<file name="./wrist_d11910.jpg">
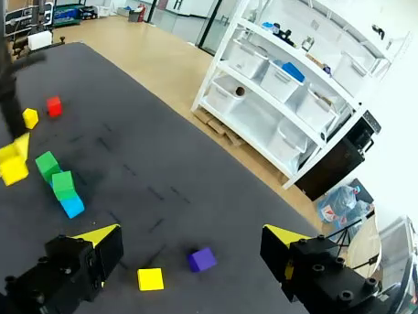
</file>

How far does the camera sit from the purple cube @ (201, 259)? approx. 25.4 cm
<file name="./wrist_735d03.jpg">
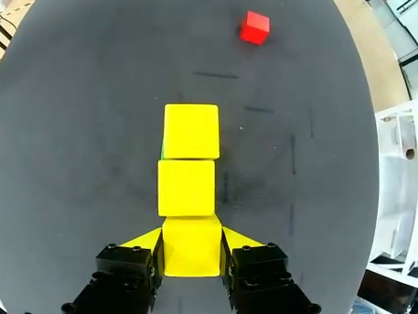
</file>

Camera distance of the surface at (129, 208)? approx. 17.6 cm
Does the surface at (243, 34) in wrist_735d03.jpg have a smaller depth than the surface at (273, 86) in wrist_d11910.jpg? yes
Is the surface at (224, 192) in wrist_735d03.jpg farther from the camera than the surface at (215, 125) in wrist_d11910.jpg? no
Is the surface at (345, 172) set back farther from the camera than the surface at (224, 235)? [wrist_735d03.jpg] yes
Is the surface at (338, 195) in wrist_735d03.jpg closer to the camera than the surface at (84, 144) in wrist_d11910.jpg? yes
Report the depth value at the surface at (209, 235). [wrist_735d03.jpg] approx. 9.2 cm
